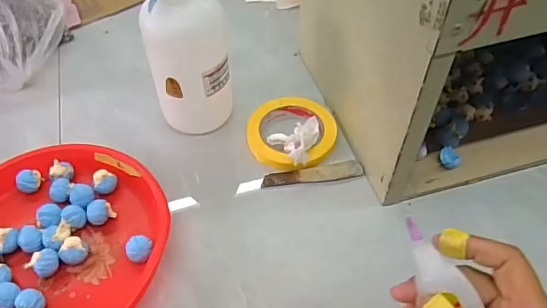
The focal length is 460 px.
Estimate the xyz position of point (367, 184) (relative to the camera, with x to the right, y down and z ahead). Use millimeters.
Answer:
(105, 35, 539)

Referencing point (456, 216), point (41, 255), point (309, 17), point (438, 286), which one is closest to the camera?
point (438, 286)

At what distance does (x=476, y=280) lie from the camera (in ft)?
1.106

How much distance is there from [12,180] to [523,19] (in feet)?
1.760

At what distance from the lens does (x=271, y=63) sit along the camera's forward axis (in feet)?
2.250

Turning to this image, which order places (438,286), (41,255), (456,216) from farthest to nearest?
(456,216)
(41,255)
(438,286)

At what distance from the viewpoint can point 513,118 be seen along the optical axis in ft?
1.933

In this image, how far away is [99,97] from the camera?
648 millimetres

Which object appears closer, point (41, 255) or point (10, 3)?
point (41, 255)

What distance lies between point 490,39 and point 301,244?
264 millimetres

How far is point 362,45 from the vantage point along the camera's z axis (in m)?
0.477

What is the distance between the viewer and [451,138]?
55.0 cm

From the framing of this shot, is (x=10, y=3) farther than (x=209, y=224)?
Yes

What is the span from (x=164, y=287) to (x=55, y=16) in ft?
1.353

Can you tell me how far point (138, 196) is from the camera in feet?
1.693

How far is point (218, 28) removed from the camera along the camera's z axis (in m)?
0.509

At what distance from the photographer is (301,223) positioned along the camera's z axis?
514 millimetres

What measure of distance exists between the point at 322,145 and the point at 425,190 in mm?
126

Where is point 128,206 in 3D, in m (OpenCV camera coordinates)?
(-0.166, 0.060, 0.518)

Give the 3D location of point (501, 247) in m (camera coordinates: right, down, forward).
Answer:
(0.149, 0.062, 0.321)

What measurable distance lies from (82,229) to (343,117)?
0.334 meters

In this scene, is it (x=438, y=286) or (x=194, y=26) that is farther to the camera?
(x=194, y=26)

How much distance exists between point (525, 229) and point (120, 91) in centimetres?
53.6
